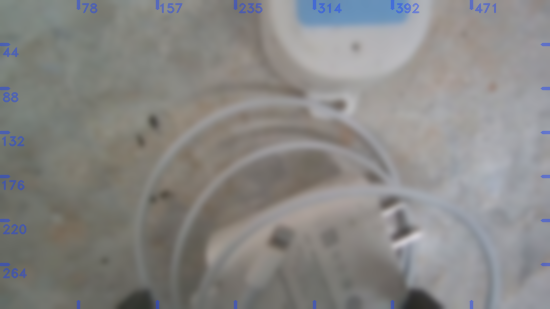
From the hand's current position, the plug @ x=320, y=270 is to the right.
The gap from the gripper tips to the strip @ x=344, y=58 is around 3 in.
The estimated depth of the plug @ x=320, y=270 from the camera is 3 in.
